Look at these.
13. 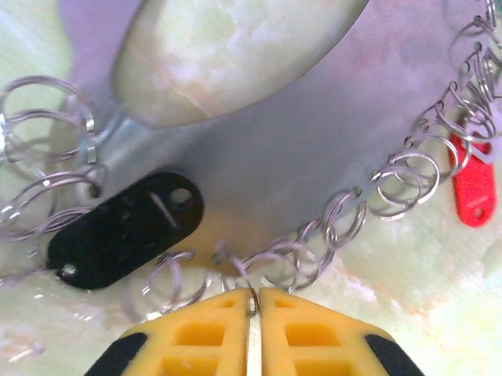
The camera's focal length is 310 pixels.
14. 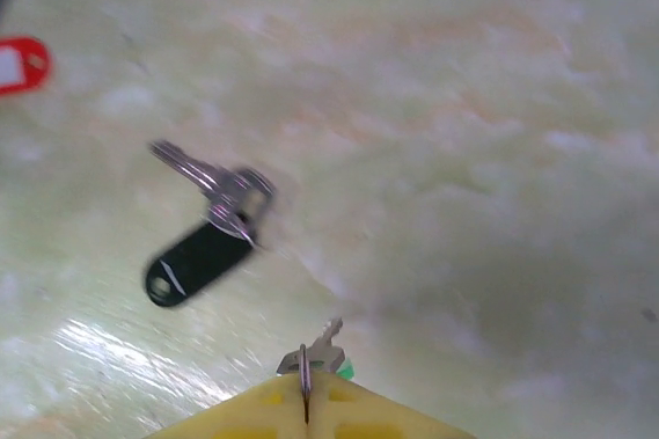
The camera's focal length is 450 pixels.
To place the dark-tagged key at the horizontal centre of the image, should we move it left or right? right
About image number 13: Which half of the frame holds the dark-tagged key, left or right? left
